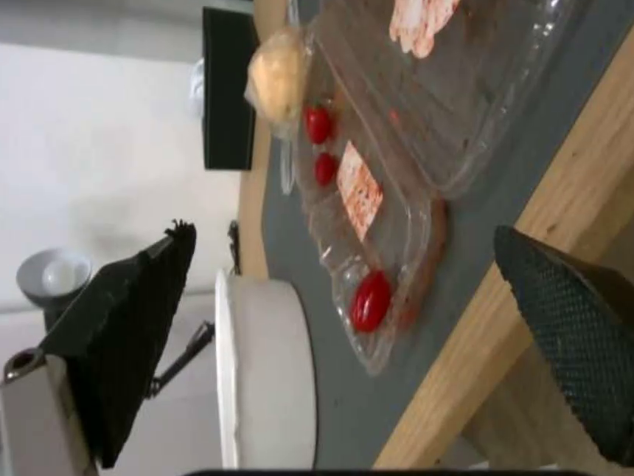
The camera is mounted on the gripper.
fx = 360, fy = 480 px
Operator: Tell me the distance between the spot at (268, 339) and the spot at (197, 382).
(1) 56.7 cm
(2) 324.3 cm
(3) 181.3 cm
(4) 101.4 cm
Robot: (4)
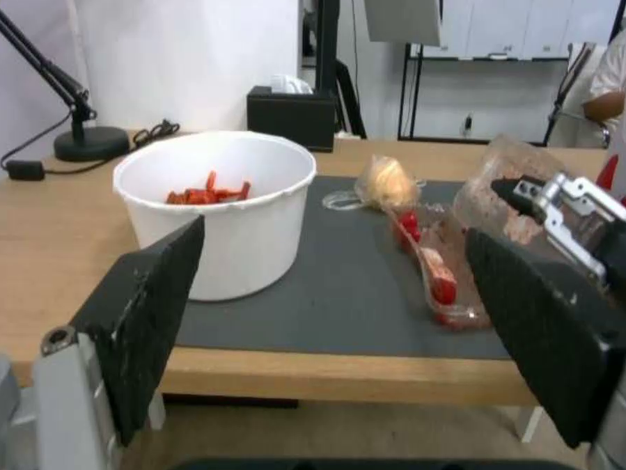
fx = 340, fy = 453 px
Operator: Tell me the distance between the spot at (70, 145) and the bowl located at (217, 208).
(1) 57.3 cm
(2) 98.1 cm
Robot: (1)
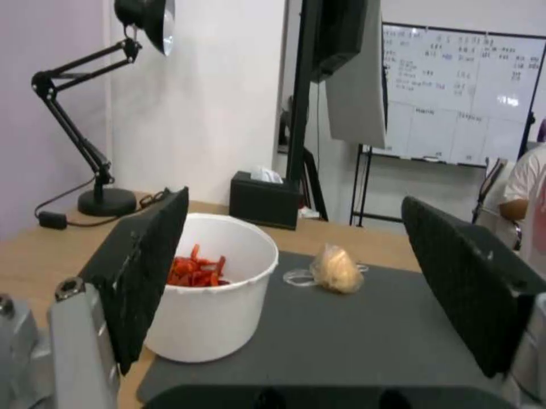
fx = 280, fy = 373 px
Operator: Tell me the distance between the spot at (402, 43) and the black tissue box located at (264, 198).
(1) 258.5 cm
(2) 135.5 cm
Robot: (1)
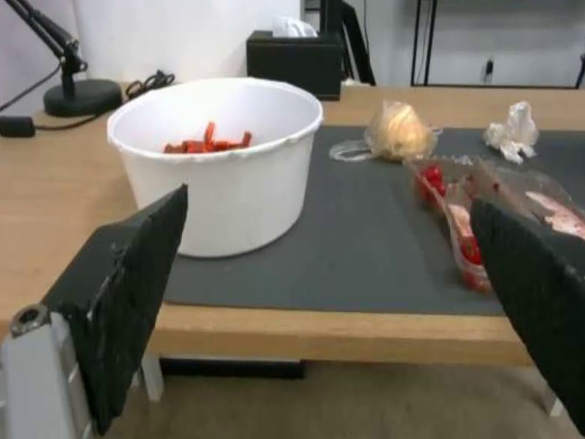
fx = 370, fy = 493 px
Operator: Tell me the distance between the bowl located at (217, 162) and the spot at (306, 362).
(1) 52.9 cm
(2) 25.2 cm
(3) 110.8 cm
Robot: (3)
